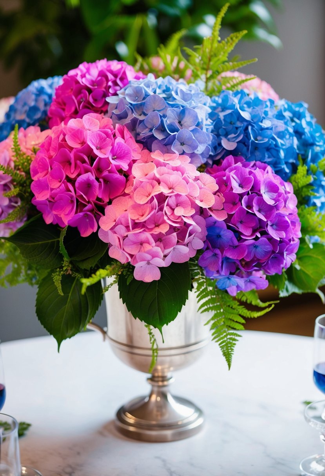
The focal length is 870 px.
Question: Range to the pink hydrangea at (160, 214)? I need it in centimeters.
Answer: about 108.9 cm

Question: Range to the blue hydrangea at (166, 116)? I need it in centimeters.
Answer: about 118.7 cm

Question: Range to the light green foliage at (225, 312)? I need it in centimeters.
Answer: about 117.6 cm

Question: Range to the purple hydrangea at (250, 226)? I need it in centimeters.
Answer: about 113.3 cm

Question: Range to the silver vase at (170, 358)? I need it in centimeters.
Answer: about 132.5 cm

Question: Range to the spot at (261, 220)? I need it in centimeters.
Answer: about 113.7 cm

